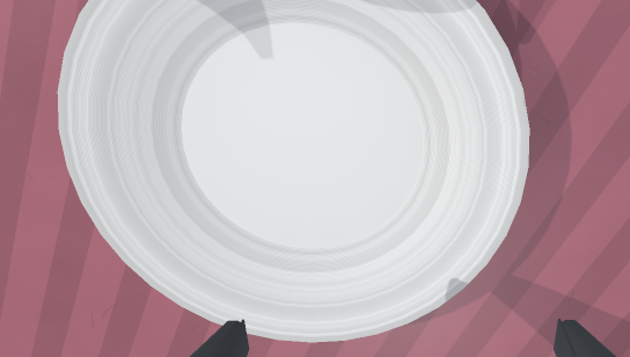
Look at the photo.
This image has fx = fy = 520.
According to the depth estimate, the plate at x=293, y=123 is 0.212 metres from the camera.
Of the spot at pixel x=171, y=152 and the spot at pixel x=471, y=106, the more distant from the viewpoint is the spot at pixel x=171, y=152.
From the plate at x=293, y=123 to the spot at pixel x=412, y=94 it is 0.049 metres.
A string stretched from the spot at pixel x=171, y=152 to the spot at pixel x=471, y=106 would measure 0.122 metres.
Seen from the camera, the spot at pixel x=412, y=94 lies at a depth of 0.199 metres.
